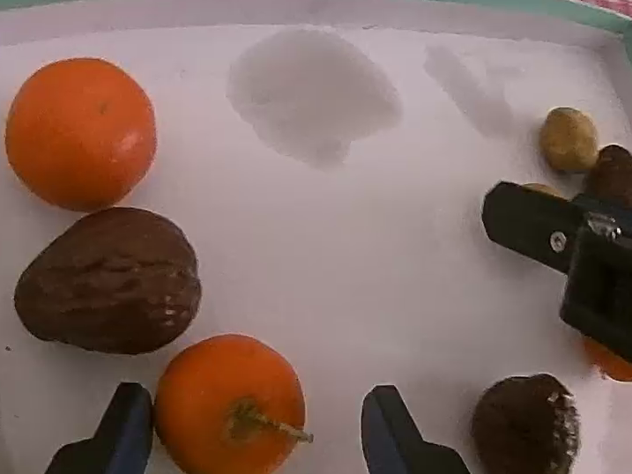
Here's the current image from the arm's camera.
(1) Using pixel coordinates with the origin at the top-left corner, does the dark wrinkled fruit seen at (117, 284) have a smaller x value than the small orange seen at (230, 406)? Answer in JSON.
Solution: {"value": "yes"}
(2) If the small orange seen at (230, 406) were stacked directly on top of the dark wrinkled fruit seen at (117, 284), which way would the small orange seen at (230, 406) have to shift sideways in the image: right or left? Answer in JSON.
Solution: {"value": "left"}
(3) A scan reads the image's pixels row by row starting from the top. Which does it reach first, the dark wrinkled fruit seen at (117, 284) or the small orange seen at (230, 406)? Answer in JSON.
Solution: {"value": "the dark wrinkled fruit"}
